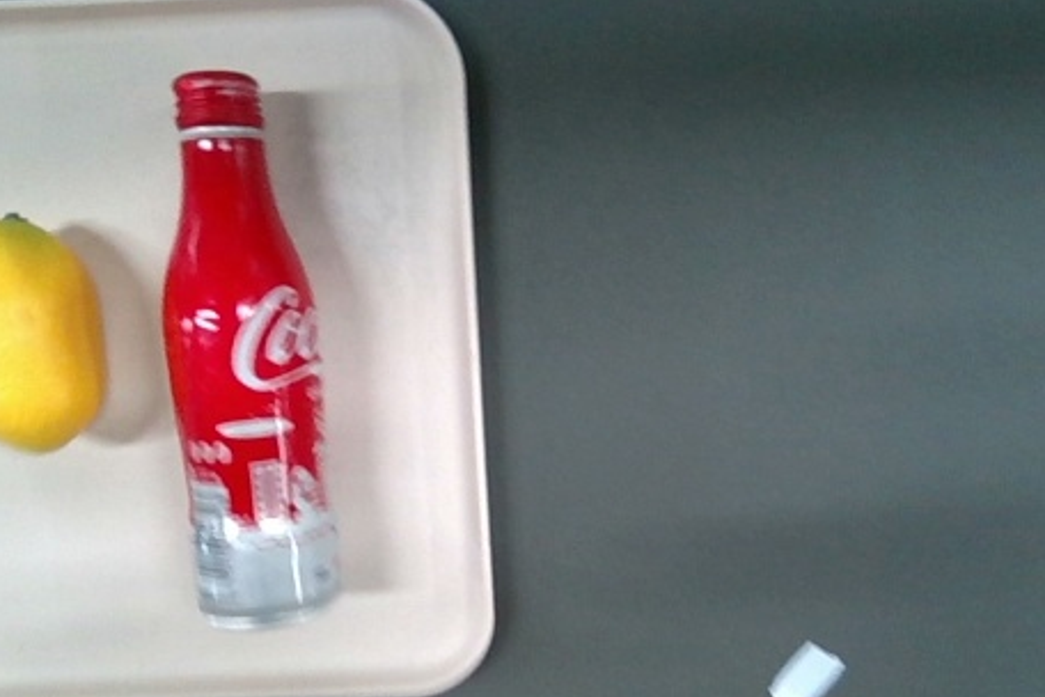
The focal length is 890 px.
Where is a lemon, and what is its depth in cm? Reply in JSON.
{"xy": [17, 329], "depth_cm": 29.3}
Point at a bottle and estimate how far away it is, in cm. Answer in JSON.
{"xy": [248, 411], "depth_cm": 28.8}
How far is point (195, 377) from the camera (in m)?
0.287
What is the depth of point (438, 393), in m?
0.344
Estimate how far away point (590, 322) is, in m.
0.341
